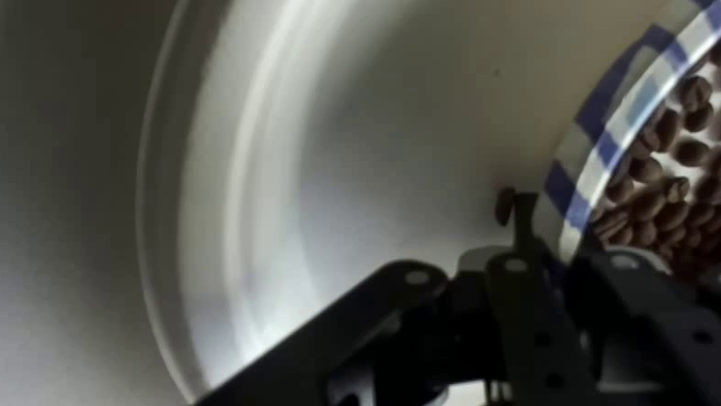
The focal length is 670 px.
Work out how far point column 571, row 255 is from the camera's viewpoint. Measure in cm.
13.4 centimetres.

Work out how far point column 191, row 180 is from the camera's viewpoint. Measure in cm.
12.9 centimetres.

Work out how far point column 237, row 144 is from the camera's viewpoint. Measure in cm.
12.9 centimetres.

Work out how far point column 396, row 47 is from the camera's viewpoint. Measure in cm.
13.5 centimetres.

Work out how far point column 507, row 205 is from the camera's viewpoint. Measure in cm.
16.5 centimetres.

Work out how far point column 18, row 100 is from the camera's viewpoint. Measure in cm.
11.4 centimetres.

